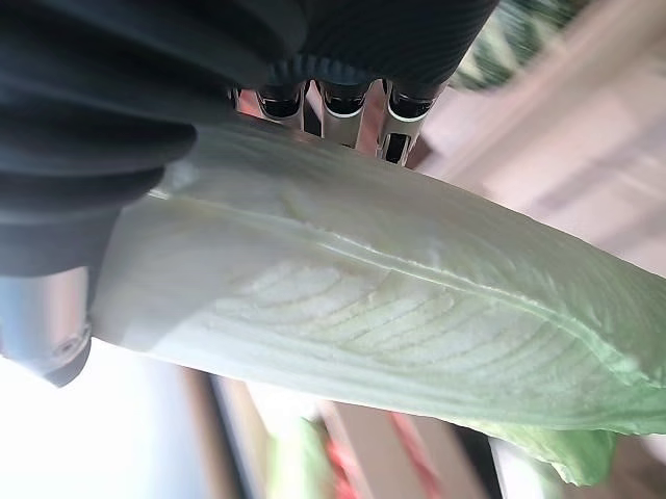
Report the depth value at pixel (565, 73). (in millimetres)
326 mm, roughly.
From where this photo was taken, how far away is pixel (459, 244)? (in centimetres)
Somewhere near 9.6 cm.
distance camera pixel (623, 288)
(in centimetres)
Close to 12.2 cm.
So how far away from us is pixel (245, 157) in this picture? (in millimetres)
85 mm or so.
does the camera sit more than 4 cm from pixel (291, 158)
yes
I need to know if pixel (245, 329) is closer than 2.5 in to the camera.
no
